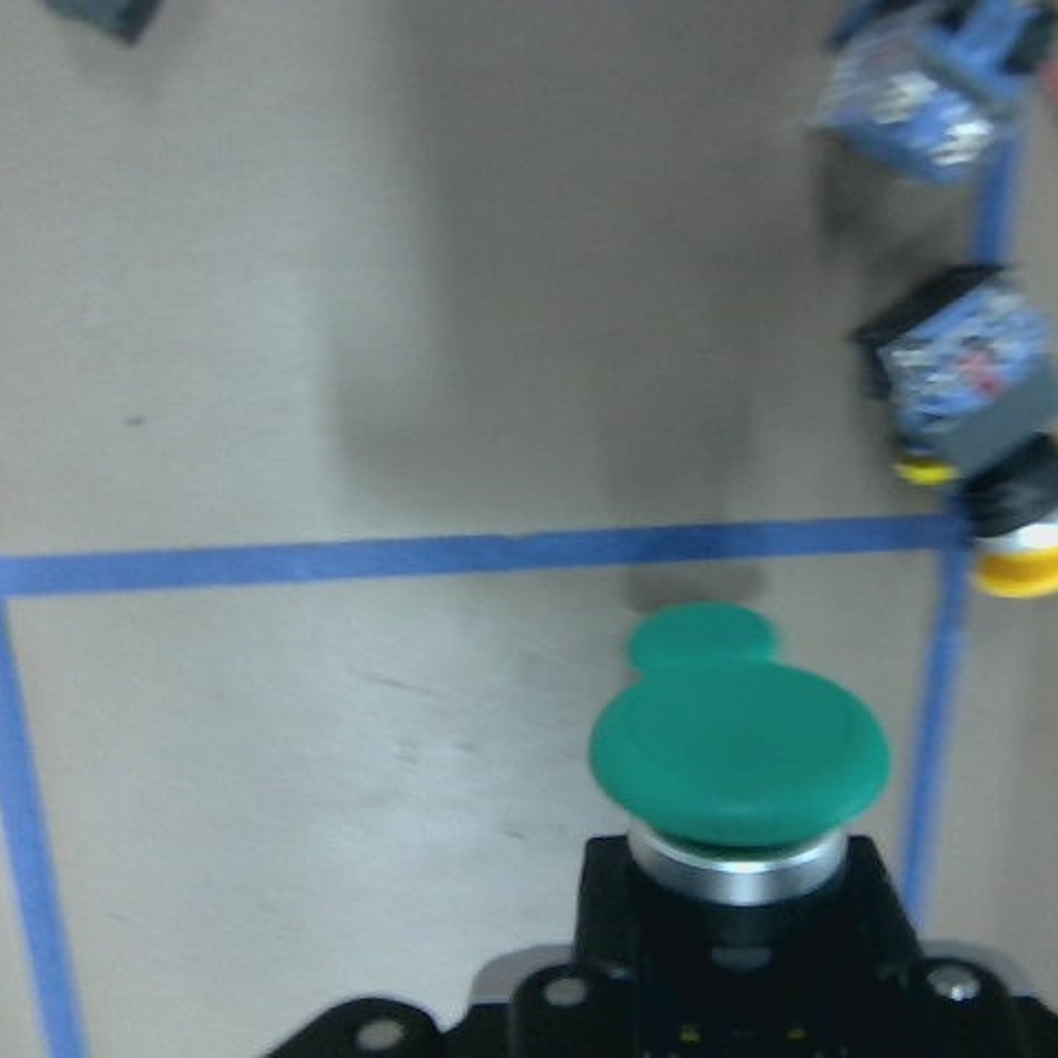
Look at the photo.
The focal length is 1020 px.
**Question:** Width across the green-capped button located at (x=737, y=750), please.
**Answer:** 36mm

